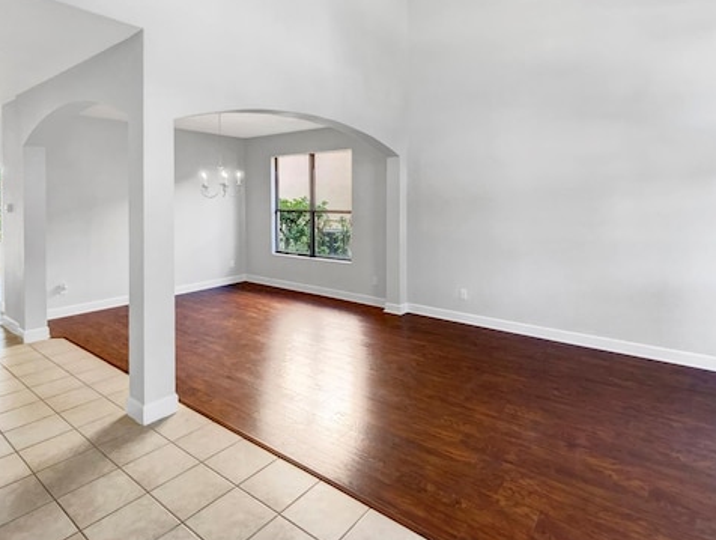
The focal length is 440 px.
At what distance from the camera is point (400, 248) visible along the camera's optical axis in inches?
233

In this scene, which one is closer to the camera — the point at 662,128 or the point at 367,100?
the point at 662,128

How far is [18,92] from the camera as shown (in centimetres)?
421

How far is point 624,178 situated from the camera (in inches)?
174

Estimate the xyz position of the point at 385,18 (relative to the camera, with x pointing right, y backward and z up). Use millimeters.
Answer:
(321, -5301, 3006)

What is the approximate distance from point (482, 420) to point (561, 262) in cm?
242

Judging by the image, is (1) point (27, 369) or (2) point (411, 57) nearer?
(1) point (27, 369)

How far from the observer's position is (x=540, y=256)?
16.4 feet

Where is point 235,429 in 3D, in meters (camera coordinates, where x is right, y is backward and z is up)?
(-0.83, -2.92, -1.07)

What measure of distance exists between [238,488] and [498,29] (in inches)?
205

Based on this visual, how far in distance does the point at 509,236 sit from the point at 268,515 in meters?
4.05

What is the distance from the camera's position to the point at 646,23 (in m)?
4.21

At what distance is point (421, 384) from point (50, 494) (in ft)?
8.68

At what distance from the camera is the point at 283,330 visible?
525 centimetres

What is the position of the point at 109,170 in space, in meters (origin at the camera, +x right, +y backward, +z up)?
(-3.52, -6.02, 1.40)

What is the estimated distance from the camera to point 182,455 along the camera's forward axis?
2.62 m

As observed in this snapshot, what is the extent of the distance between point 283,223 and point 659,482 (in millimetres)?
6464

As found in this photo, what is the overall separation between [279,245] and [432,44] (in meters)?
4.11

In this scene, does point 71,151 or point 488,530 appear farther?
point 71,151

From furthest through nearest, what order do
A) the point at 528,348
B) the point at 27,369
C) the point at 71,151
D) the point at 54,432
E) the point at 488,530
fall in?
the point at 71,151
the point at 528,348
the point at 27,369
the point at 54,432
the point at 488,530

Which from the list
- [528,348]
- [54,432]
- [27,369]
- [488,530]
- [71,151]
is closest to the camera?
[488,530]

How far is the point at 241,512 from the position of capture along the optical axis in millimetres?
2153

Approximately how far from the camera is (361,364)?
4.17 meters
